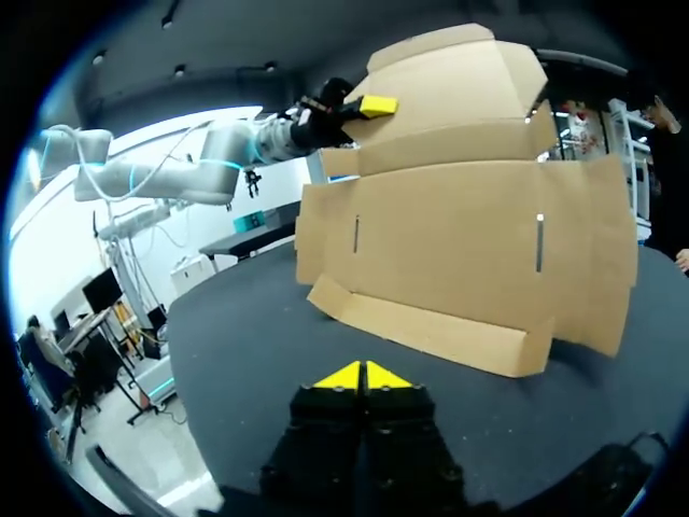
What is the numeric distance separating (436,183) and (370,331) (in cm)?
16.1

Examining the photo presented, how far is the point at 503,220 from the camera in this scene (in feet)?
0.52

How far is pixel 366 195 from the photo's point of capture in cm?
25.3

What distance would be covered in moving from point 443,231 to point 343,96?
0.25 m

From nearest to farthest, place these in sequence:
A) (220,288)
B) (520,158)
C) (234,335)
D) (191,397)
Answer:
(520,158) < (191,397) < (234,335) < (220,288)

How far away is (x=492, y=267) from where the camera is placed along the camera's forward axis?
173 mm

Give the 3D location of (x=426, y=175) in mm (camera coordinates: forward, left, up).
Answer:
(199, -65, 100)

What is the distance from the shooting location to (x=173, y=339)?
0.906 ft

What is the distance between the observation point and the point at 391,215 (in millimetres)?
235

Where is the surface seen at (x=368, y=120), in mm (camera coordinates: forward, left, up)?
(233, -11, 196)

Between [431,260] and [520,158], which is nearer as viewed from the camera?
[520,158]

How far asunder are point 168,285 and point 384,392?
120.72 inches

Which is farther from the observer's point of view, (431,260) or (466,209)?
(431,260)

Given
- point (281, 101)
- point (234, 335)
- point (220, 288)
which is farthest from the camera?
point (281, 101)

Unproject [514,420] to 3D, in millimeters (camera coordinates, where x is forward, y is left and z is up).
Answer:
(97, -99, -92)

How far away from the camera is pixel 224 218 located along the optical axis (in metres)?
2.50

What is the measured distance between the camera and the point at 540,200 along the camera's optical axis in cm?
12.9

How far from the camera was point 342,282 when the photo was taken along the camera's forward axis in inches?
11.66

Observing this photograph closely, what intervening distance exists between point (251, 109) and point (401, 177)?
341.3 cm

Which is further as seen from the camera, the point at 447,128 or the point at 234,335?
the point at 234,335

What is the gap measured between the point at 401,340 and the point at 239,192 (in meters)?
3.33

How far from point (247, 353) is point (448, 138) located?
310mm

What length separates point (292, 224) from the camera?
1369 mm
